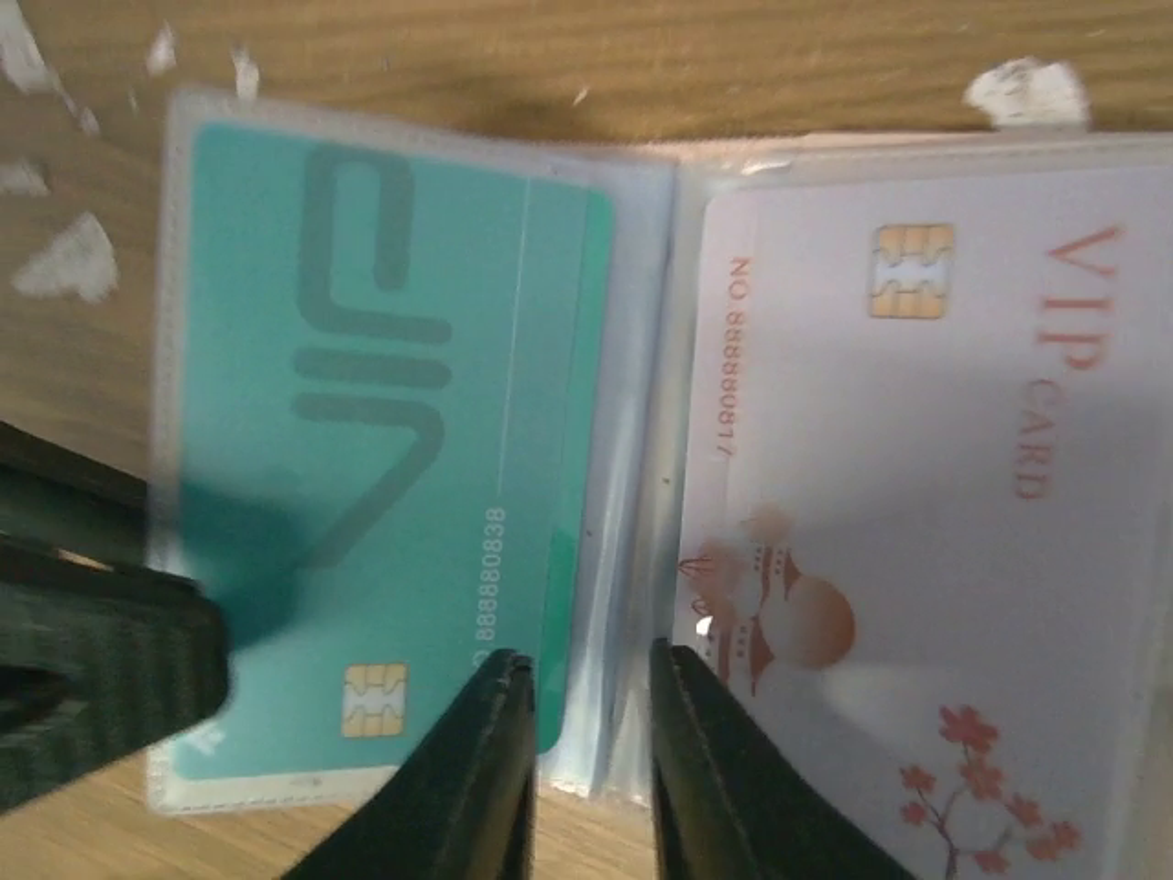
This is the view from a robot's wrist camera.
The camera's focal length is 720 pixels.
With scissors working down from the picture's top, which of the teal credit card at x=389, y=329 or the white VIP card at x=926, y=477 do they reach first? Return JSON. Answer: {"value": "the teal credit card"}
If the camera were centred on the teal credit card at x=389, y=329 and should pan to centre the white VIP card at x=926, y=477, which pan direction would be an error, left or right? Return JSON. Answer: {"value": "left"}
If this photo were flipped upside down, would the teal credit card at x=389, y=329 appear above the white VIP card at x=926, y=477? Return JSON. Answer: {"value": "no"}
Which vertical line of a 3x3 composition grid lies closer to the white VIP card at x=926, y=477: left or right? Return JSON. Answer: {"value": "right"}
